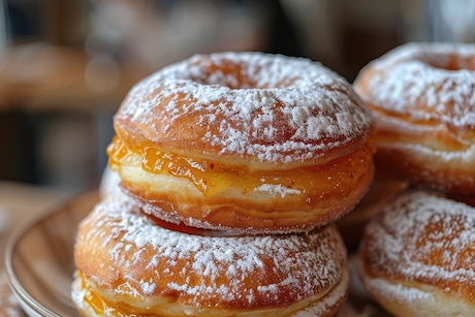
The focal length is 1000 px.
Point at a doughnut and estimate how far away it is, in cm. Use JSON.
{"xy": [203, 283], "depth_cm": 32.1}
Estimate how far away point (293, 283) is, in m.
0.329
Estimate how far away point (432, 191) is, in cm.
37.4
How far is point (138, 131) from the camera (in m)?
0.338
